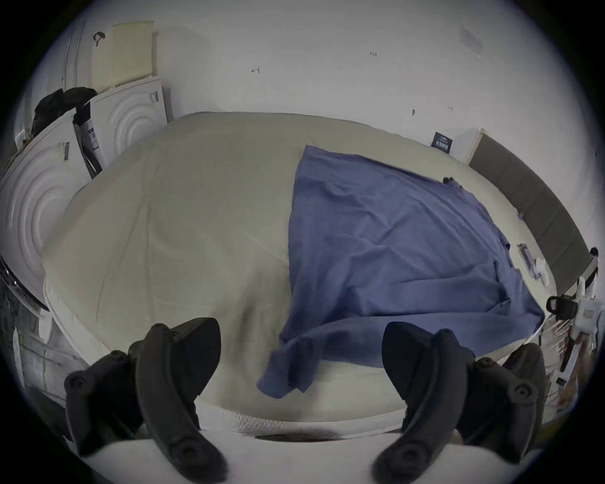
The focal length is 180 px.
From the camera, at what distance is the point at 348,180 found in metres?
0.332

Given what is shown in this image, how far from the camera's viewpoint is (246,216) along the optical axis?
250 millimetres

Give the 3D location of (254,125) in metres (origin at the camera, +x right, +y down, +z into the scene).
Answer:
(-0.182, -0.441, 0.564)

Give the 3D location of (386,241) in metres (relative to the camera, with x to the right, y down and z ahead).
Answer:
(0.121, -0.002, 0.242)

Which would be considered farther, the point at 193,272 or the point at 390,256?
the point at 390,256

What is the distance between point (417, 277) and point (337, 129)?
0.689m

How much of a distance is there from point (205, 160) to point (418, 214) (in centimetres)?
47.6

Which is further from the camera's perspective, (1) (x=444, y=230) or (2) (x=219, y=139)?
(2) (x=219, y=139)

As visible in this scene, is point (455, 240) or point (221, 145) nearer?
point (455, 240)

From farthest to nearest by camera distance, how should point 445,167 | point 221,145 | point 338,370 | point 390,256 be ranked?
point 445,167, point 221,145, point 390,256, point 338,370

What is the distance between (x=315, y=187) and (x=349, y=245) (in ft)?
0.438

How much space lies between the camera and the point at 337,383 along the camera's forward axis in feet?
0.448

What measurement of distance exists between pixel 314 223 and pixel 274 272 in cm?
9.2

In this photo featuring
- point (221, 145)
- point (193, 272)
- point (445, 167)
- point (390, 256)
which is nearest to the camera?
point (193, 272)

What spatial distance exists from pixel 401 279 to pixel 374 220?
102 mm

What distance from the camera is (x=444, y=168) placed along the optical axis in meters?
0.587

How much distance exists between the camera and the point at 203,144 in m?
0.423

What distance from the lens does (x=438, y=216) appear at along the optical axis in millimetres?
294

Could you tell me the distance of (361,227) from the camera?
25.3 cm

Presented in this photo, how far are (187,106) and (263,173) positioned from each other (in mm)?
1138

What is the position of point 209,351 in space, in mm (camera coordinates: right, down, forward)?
(-48, 56, 73)

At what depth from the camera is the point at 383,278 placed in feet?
0.664

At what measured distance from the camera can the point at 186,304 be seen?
0.529 feet
